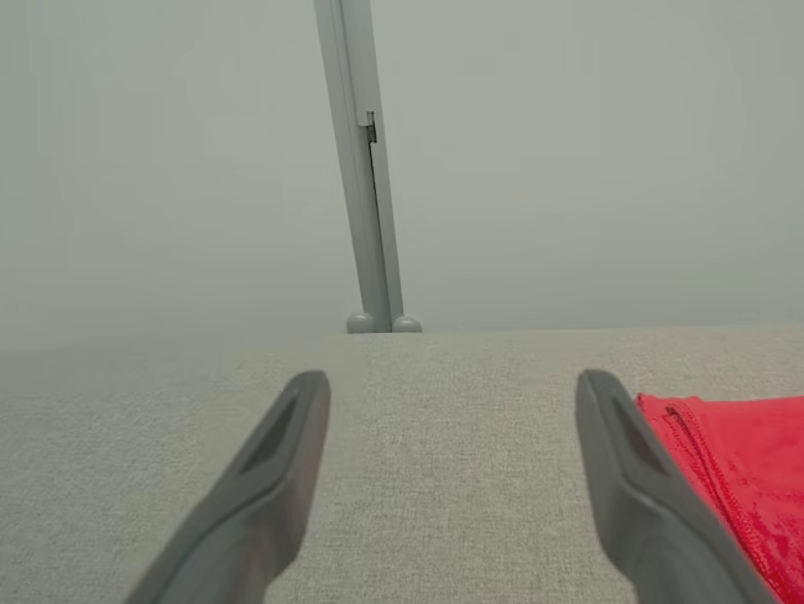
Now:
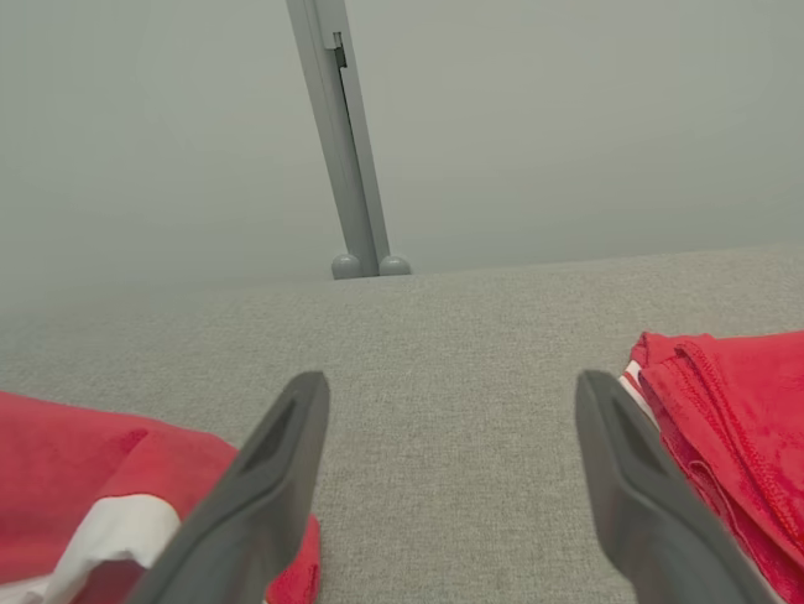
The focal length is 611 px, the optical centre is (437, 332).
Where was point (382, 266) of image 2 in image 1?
[396, 325]
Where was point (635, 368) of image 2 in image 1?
hidden
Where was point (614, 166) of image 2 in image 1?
[618, 244]
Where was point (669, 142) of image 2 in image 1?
[670, 225]
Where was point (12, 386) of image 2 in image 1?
[52, 412]
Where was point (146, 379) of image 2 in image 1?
[178, 412]
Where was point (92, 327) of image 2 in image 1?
[126, 363]
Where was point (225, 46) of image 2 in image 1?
[267, 116]
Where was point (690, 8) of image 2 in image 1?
[692, 106]
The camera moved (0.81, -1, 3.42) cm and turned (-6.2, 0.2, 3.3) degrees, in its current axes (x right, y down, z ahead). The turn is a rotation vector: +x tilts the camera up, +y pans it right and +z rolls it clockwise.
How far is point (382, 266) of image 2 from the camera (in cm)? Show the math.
Same point in image 1: (396, 325)
Lens distortion: small
With the camera's turn undone = (396, 325) rotated by (6.2, -0.2, -3.3) degrees = (391, 261)
Shift in x = 391 − 382 = 9 px, too small to triangulate
Depth by eye ≈ 80.0 cm
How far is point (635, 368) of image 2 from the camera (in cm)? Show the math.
Same point in image 1: hidden, so can't triangulate
Depth by eye ≈ 32.2 cm
